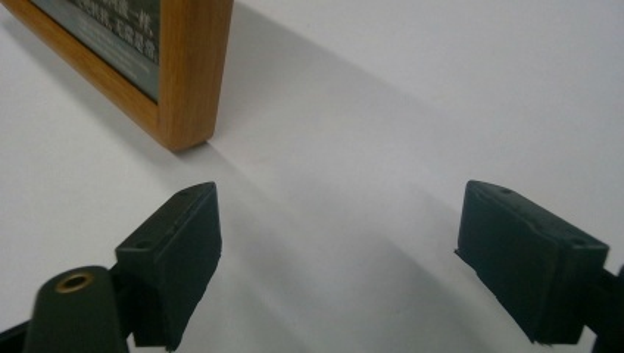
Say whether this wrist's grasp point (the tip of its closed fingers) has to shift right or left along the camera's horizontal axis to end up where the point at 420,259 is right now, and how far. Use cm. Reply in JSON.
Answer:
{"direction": "right", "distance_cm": 3.2}

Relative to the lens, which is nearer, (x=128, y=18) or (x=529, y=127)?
(x=128, y=18)

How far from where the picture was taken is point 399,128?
157 mm

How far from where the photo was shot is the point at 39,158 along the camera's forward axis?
0.137 metres

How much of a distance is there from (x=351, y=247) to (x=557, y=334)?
0.217ft

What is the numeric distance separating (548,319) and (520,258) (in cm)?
1.3

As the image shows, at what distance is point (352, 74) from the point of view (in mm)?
177

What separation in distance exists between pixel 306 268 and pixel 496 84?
15.1 centimetres

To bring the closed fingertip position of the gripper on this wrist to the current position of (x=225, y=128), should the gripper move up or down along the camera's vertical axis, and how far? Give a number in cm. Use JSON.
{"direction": "up", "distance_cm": 2.9}

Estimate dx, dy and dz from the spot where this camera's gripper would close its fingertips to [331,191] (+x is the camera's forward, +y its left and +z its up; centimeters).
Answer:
(2.2, 0.0, 0.0)

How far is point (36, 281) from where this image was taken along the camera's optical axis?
0.109 m

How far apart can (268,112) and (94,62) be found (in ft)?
0.265

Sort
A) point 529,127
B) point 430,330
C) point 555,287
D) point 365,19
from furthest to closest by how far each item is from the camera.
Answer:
1. point 365,19
2. point 529,127
3. point 430,330
4. point 555,287

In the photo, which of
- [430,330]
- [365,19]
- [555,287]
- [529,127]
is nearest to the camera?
[555,287]

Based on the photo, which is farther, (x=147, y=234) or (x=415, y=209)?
(x=415, y=209)

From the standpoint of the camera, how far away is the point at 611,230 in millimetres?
132

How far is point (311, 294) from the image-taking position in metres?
0.111

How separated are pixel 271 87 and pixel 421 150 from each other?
0.083 m

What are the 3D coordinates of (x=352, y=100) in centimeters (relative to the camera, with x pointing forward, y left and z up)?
(16.6, -2.1, 3.9)

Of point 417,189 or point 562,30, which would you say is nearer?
point 417,189

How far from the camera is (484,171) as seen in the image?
0.146 meters

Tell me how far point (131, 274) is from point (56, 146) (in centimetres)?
11.6

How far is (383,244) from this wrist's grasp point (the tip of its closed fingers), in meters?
0.029

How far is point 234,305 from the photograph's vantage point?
4.25 inches

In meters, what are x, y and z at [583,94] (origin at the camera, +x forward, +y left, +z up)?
(0.180, -0.154, 0.046)

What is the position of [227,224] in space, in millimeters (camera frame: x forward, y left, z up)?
(124, 33, -19)

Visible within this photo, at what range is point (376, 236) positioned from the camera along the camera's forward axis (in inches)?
4.92
